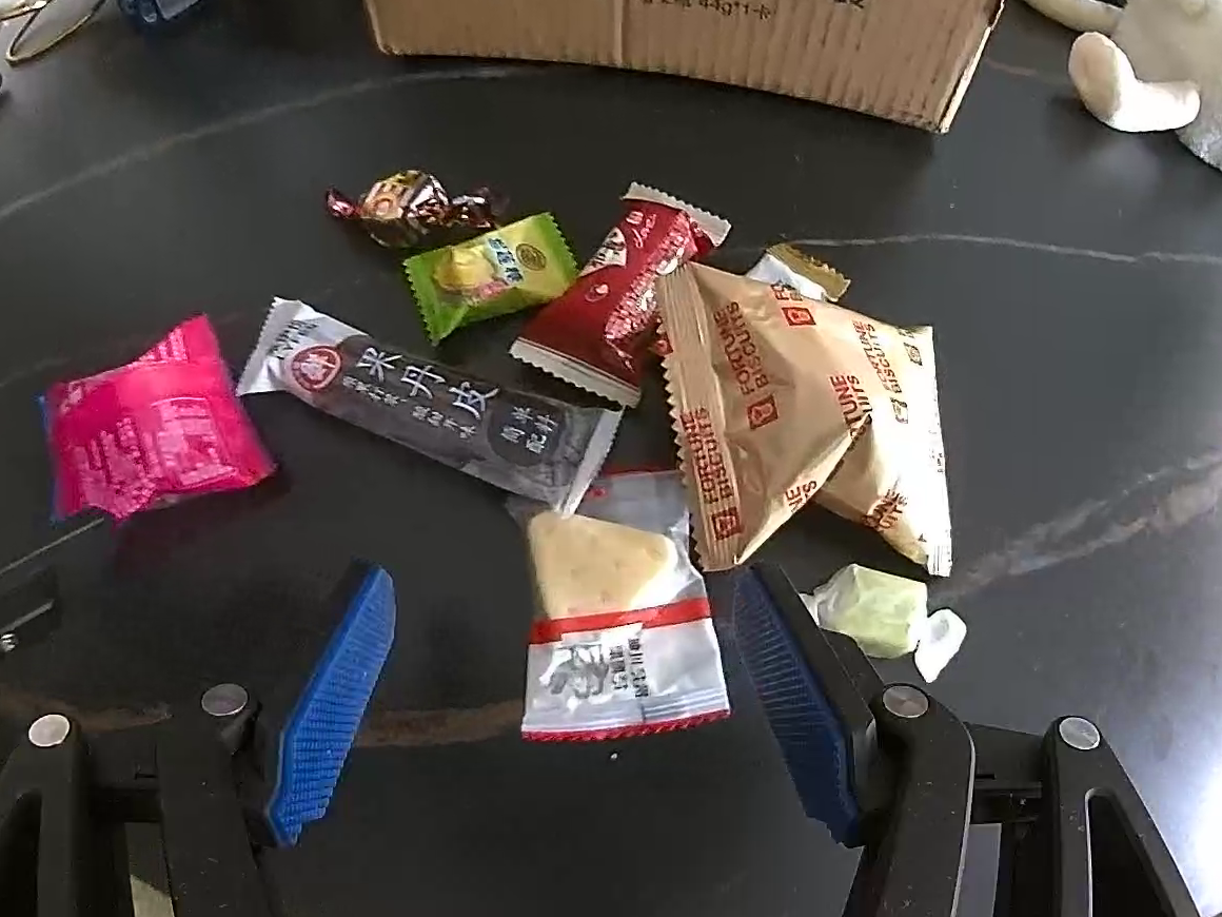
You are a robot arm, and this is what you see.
Taking image rows numbered from the top, is the row of the green packet at (515, 266) minus the row of the pink packet at (159, 427) positive or negative?
=> negative
Putting the red packet at (592, 337) and the pink packet at (159, 427) in a lunchbox without changing their sideways order in the image, on which side does the pink packet at (159, 427) end up: right or left?
=> left
With pixel x growing to the right, is the x of the red packet at (592, 337) minus the x of the pink packet at (159, 427) positive or negative?
=> positive
